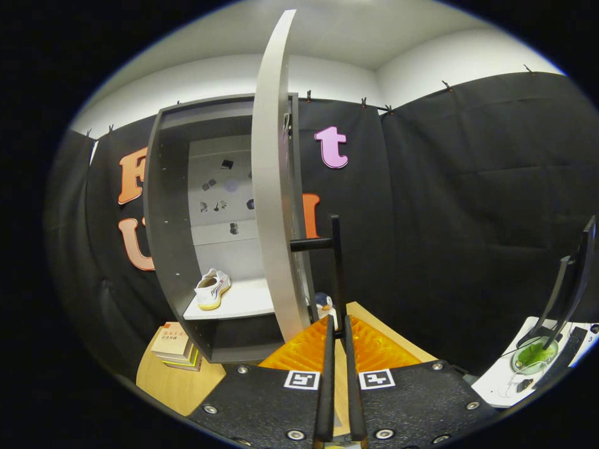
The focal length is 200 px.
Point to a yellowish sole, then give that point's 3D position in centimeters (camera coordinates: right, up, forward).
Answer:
(211, 288), at (-23.2, -18.1, 46.9)

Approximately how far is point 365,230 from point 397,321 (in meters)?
0.829

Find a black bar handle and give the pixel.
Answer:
(339, 269)

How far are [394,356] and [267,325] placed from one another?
26.22 inches

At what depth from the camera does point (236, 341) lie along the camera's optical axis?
0.531 m

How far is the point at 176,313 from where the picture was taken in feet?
1.268

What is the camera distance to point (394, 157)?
107.9 cm

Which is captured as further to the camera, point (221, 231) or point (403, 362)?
point (221, 231)

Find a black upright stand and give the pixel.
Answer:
(556, 293)

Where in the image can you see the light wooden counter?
(178,383)

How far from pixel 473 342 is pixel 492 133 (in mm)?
1245

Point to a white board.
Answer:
(509, 376)

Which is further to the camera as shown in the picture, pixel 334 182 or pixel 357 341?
pixel 334 182

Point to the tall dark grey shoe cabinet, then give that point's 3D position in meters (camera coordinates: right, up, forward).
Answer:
(171, 206), at (-0.375, 0.064, 0.509)

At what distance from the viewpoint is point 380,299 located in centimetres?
109.6

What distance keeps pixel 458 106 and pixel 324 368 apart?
4.024 ft

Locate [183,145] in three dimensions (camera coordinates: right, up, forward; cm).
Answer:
(-41.2, 30.6, 56.9)

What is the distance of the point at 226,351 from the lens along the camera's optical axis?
18.63 inches

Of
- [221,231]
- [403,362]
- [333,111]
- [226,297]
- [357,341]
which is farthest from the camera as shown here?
[333,111]

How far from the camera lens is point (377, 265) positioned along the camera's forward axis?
3.558 ft

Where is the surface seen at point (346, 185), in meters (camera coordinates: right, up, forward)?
(0.240, 0.235, 1.028)

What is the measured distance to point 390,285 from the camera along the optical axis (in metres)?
1.109

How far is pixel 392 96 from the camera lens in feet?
3.474
